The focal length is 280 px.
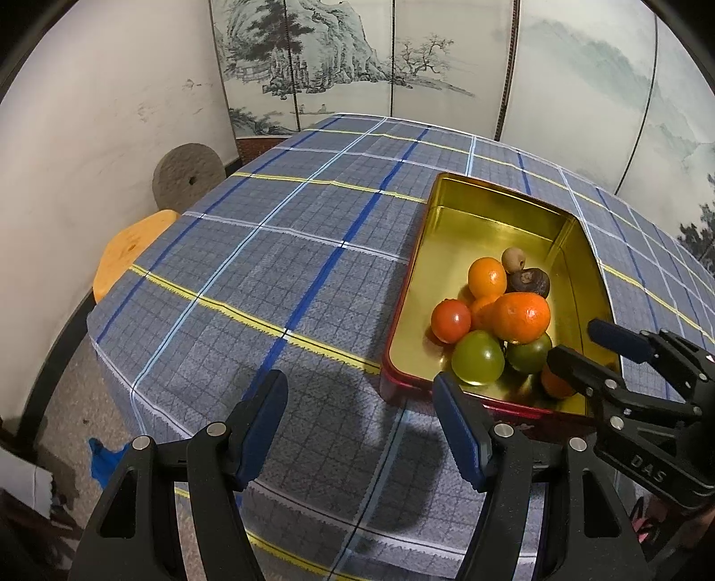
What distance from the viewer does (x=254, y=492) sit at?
0.131 m

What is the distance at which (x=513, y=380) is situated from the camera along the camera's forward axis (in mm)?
176

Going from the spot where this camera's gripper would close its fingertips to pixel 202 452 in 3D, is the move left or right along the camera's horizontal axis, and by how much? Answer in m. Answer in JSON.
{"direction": "left", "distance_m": 0.044}

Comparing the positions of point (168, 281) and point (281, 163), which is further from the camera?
point (281, 163)

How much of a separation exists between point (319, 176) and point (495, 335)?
0.308 meters

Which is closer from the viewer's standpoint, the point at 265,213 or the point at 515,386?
the point at 515,386

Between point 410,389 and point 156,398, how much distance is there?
7.55 inches

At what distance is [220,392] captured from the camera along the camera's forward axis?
0.569 ft

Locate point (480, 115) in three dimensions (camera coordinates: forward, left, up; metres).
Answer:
(0.696, -0.410, 0.627)

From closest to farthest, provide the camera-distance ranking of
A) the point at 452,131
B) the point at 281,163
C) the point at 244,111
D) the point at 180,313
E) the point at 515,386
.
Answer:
the point at 515,386, the point at 180,313, the point at 281,163, the point at 452,131, the point at 244,111

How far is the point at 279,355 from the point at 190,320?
9.6cm

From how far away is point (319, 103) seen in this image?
1.031 m

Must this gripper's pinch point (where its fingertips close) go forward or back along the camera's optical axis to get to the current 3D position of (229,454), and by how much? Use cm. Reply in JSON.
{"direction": "back", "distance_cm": 6.7}

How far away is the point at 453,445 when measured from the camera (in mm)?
81

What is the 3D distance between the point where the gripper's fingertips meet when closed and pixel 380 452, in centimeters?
6.3

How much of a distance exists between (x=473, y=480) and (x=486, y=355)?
0.107m

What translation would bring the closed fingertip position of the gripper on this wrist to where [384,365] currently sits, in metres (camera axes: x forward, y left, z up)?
(0.009, -0.014, 0.002)

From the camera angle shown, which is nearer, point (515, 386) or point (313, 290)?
point (515, 386)

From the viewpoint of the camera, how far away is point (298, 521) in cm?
12.2

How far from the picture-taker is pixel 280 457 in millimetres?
147

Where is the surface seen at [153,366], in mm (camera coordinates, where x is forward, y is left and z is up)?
(182, 176, -54)

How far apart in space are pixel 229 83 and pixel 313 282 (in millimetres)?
1590

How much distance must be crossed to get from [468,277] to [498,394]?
0.323ft

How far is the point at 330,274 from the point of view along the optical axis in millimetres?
240

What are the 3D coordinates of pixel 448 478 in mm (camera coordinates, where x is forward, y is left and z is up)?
(138, -56, -109)

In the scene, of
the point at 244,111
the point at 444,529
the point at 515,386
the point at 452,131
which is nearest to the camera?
the point at 444,529

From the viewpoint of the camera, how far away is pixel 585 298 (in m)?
0.195
